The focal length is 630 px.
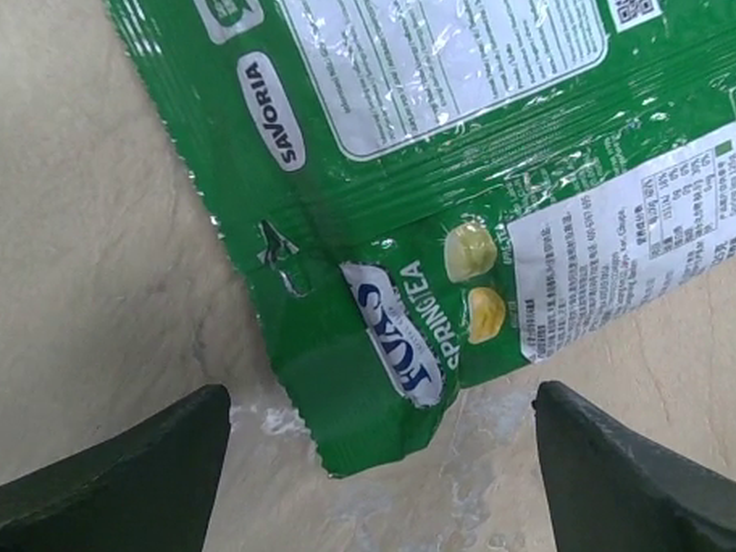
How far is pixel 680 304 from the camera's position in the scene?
0.190 meters

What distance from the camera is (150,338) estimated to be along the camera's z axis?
146mm

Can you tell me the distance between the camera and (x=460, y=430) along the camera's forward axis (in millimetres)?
180

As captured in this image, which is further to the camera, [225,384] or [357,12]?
[225,384]

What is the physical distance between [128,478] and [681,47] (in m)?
0.130

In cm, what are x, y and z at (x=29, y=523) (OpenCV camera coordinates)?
(-3.9, 2.9, 7.4)

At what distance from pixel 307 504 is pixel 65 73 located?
119mm

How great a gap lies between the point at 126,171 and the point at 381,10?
0.204ft

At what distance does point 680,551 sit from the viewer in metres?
0.069

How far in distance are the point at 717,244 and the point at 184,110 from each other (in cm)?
12.2

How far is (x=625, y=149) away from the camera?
0.126m

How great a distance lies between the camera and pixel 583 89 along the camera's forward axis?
0.121 metres

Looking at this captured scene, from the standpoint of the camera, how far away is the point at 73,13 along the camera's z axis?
12.3 cm

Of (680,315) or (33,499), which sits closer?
(33,499)

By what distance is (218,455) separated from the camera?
14.2 centimetres

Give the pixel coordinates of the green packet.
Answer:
(506, 142)

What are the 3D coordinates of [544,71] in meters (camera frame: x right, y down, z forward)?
(0.034, -0.039, 0.118)

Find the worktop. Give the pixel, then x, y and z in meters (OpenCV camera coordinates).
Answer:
(37, 223), at (-0.067, -0.011, 0.132)

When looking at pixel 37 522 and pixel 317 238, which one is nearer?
pixel 37 522
